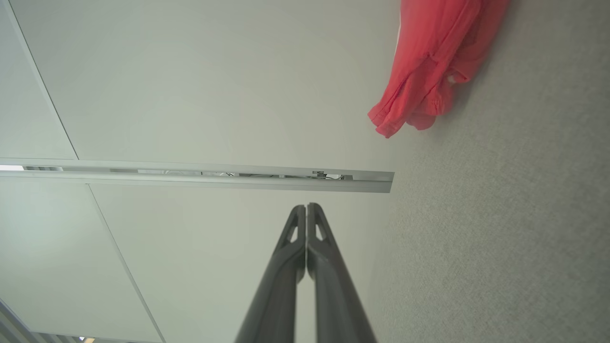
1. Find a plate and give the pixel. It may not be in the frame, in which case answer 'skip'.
skip
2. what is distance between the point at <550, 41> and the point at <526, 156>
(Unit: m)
0.070 m
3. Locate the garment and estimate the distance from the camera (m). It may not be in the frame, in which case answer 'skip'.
<431, 71>, 0.207 m
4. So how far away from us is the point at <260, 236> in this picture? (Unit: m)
0.817 m
